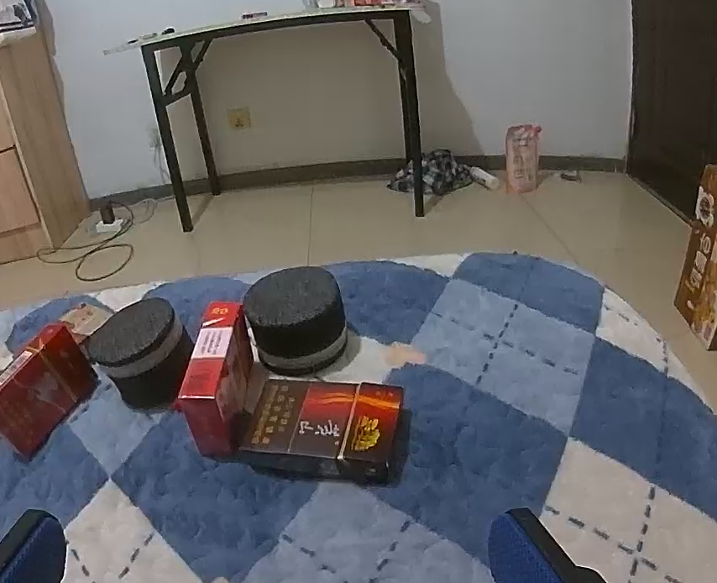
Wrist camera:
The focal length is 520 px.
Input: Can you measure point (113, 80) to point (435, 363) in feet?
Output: 7.0
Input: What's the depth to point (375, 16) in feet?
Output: 5.3
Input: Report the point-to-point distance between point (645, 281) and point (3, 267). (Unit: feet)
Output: 7.8
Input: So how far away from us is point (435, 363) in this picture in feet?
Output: 1.3
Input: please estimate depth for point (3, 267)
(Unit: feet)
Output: 6.0
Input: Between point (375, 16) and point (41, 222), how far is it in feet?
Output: 4.8
